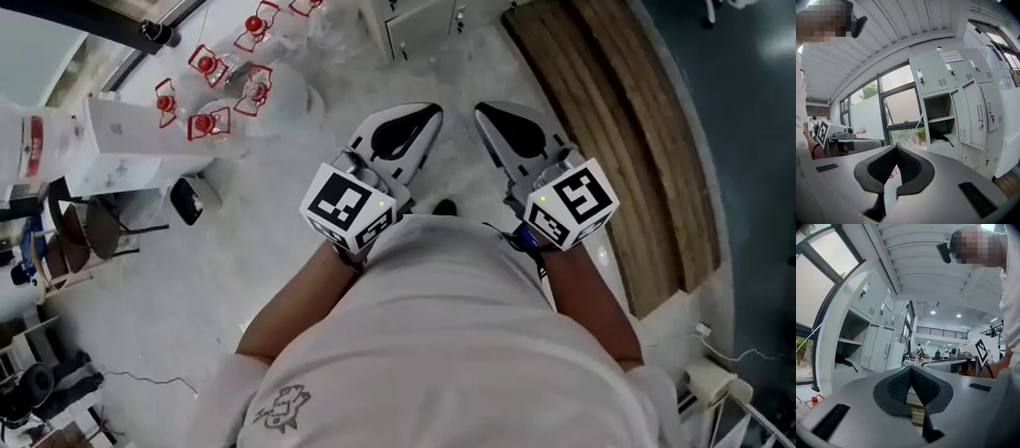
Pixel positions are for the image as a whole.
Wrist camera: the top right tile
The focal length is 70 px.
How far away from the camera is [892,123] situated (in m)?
1.631

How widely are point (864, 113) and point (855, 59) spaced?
1.631m

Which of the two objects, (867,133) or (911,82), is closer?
(911,82)

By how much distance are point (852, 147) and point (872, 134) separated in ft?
6.195

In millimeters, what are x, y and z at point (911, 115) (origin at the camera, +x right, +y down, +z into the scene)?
(76, 75, 1509)

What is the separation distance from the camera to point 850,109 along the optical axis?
208.4 cm

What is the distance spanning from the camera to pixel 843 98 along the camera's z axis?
2.256 metres

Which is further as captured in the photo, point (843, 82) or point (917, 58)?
point (843, 82)

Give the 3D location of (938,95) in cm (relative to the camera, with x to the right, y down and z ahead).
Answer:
(28.4, -15.0, 58.7)

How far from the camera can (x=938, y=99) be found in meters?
0.943

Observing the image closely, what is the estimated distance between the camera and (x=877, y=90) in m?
1.696

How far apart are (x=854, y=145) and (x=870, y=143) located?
37mm

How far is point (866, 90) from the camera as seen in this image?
73.08 inches

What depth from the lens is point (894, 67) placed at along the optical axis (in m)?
1.572

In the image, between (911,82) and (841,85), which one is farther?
(841,85)

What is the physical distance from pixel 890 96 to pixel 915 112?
2.474ft

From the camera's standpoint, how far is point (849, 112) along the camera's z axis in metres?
2.026
